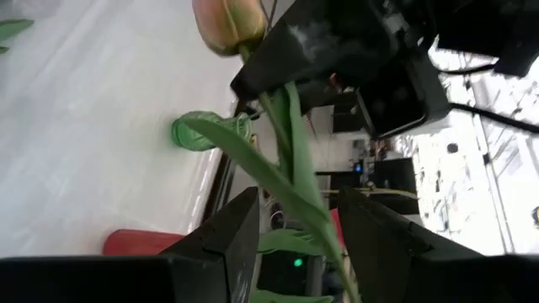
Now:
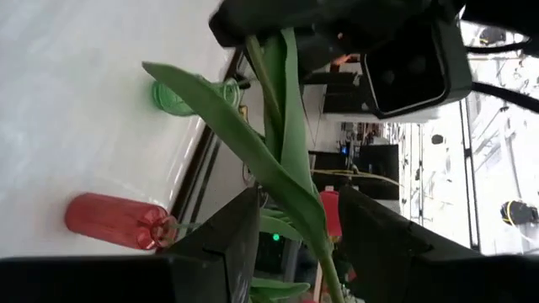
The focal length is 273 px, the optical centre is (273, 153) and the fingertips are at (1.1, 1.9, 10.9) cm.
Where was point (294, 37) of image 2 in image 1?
[295, 87]
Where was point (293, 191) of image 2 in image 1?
[308, 209]
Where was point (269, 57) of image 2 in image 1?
[276, 103]
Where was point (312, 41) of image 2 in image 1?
[310, 85]
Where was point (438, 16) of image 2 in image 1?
[412, 54]
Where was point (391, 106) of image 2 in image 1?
[386, 128]
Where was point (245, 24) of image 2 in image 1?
[258, 84]
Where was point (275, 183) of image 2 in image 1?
[292, 204]
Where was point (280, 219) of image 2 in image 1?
[300, 237]
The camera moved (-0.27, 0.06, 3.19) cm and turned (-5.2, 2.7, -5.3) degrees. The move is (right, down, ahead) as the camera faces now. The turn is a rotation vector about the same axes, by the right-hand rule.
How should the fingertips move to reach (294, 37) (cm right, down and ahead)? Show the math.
In image 1: (295, 87)
Lens distortion: small
Without the rotation = (295, 87) rotated by (5.2, -2.7, 5.3) degrees = (290, 62)
Shift in y = 62 - 37 = 25 px
Pixels from centre = 62 - 153 = -91 px
Depth = (focal length * move down - pixels from centre * move ahead) / shift = (273 * 0.06 - (-91) * 3.19) / 25 = (16.38 - (-290.29)) / 25 = 306.67 / 25 = 12.3 cm
Right of the camera = (x - centre x) * depth / focal length = (294 - 273) * 12.3 / 273 = 0.9 cm
Down from the camera = (y - centre y) * depth / focal length = (37 - 153) * 12.3 / 273 = -5.2 cm
From the fingertips = (right, down, depth) - fingertips = (0.9, -5.2, 12.3) - (1.1, 1.9, 10.9) = (-0.2, -7.1, 1.4) cm
Would the fingertips close on that exact spot? no
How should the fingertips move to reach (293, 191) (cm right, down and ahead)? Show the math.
In image 1: (308, 209)
Lens distortion: small
Without the rotation = (308, 209) rotated by (5.2, -2.7, 5.3) degrees = (291, 186)
Shift in y = 186 - 191 = -5 px, too small to triangulate
Estimated depth ≈ 10.8 cm
Right of the camera = (x - centre x) * depth / focal length = (293 - 273) * 10.8 / 273 = 0.8 cm
Down from the camera = (y - centre y) * depth / focal length = (191 - 153) * 10.8 / 273 = 1.5 cm
From the fingertips = (right, down, depth) - fingertips = (0.8, 1.5, 10.8) - (1.1, 1.9, 10.9) = (-0.3, -0.4, -0.1) cm
Would the fingertips close on that exact spot? yes
